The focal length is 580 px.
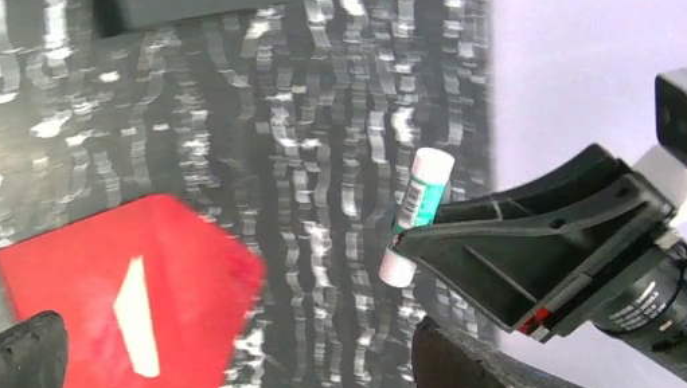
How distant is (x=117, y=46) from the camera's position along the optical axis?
1.187 ft

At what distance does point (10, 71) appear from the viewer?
0.303 m

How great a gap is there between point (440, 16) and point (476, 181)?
216 millimetres

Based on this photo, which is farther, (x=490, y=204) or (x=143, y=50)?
(x=143, y=50)

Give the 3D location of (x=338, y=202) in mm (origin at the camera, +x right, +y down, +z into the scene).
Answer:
(-7, 8, 552)

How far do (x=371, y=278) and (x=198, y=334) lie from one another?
0.234m

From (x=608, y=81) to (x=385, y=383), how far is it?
481mm

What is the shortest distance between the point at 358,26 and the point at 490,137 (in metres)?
0.323

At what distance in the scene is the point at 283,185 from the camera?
1.605ft

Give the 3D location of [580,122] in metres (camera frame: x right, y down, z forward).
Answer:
(0.302, -0.090, 0.826)

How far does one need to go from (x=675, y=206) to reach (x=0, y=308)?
1.172ft

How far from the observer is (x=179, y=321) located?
388 mm

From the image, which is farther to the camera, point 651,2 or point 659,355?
point 651,2

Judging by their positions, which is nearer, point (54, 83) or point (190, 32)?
point (54, 83)

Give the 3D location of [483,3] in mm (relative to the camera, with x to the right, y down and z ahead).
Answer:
(176, -245, 820)

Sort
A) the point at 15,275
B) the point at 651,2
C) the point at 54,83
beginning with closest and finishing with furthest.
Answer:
the point at 15,275, the point at 54,83, the point at 651,2

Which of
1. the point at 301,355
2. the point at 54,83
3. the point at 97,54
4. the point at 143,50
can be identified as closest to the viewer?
the point at 54,83

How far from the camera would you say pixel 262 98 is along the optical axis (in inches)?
18.55

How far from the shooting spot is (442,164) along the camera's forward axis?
331mm

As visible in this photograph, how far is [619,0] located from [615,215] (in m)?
0.581

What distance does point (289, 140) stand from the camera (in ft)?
1.631

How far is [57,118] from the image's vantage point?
32.5cm

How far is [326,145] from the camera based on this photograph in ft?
1.764
